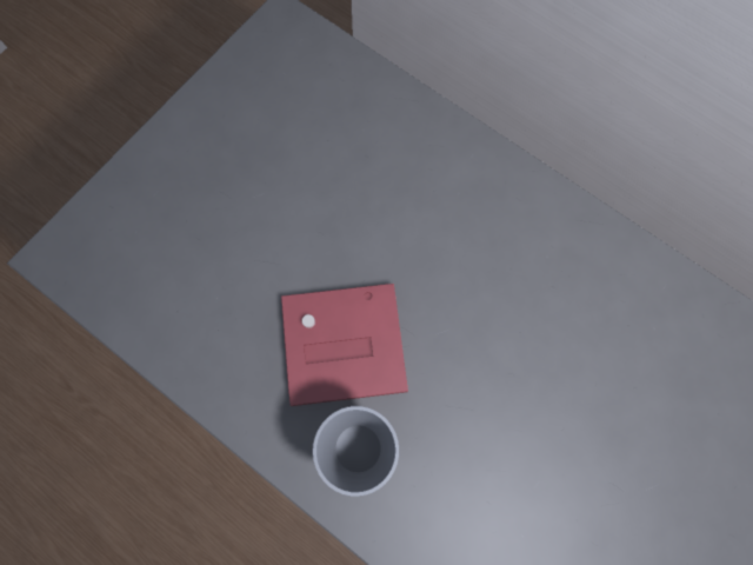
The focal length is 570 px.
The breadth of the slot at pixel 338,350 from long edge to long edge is 2cm.
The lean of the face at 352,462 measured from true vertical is 89 deg.
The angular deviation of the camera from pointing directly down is 16 deg.
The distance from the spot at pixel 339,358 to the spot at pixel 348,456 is 11cm.
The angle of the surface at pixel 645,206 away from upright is 0 deg.
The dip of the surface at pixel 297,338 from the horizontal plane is 1 deg.
